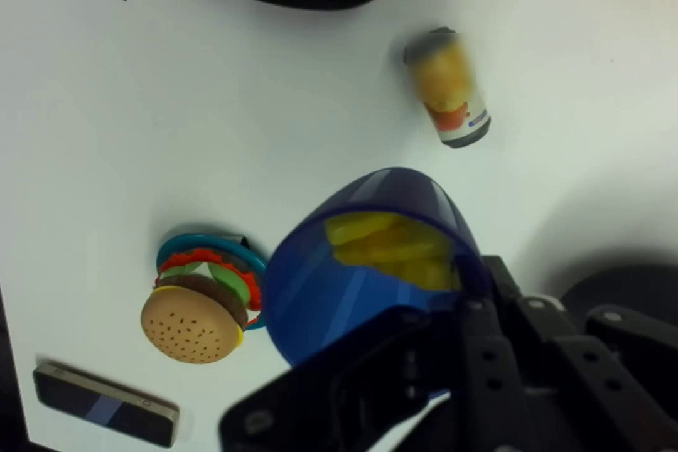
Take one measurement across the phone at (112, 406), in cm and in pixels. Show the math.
True size ≈ 14.6 cm
Edges: (34, 379), (175, 429)
Size in the image = √((175 - 34)² + (429 - 379)²) = 150 px
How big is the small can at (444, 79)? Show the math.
True size ≈ 5.7 cm
Edges: (425, 33), (471, 143)
Size in the image = √((471 - 425)² + (143 - 33)²) = 119 px
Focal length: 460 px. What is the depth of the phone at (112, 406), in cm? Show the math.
Depth = focal length · true size / size in the image = 460 · 14.6 / 150 = 44.8 cm
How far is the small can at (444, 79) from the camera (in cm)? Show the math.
Depth = focal length · true size / size in the image = 460 · 5.7 / 119 = 22.0 cm
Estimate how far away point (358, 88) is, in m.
0.248
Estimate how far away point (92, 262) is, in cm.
36.1
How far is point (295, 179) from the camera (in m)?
0.288
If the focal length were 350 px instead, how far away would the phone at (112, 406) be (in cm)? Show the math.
Depth = focal length · true size / size in the image = 350 · 14.6 / 150 = 34.1 cm
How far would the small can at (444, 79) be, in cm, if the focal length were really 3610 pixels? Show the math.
Depth = focal length · true size / size in the image = 3610 · 5.7 / 119 = 172.9 cm
